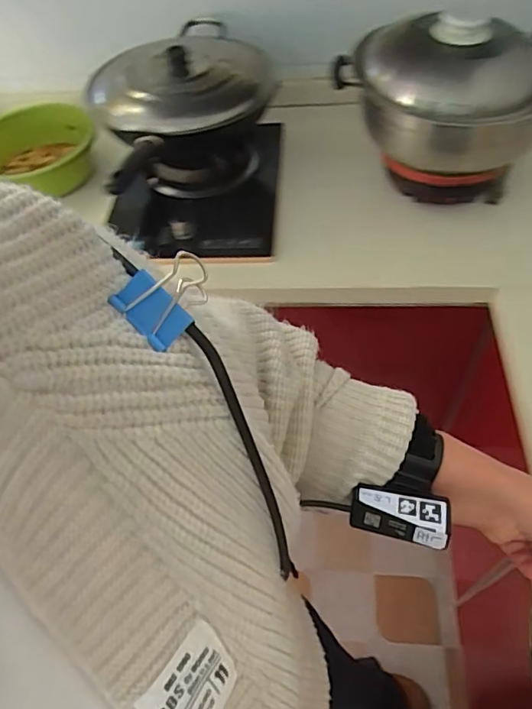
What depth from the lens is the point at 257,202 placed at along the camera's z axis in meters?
1.130

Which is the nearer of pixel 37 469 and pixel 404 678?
pixel 37 469

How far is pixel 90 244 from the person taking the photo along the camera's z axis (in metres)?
0.210

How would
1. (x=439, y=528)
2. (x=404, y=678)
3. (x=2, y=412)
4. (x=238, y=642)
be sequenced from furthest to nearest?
(x=404, y=678) > (x=439, y=528) > (x=238, y=642) > (x=2, y=412)

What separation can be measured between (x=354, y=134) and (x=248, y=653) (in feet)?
3.629

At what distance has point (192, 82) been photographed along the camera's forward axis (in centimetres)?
84.8

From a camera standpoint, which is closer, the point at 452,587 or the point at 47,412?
the point at 47,412

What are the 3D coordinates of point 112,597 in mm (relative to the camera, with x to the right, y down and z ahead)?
(-60, 95, 201)

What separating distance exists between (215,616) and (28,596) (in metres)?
0.081

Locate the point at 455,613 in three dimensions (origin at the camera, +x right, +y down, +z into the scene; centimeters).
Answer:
(44.5, 61.1, 121.1)

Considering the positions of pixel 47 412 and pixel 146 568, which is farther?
pixel 146 568

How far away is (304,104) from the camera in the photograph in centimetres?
112.3

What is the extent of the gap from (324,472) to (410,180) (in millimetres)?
649

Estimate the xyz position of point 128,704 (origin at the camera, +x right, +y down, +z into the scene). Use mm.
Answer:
(-52, 134, 196)

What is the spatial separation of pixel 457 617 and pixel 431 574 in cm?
10.6

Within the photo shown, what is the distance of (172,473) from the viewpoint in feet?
0.674

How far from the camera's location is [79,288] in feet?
0.668

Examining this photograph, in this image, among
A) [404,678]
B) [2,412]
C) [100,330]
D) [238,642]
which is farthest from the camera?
[404,678]

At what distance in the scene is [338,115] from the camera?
3.631 feet

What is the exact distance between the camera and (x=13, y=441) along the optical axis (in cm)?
17.6

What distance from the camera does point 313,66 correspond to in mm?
1034

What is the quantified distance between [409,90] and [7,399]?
77.1cm

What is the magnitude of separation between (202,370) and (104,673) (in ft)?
0.397
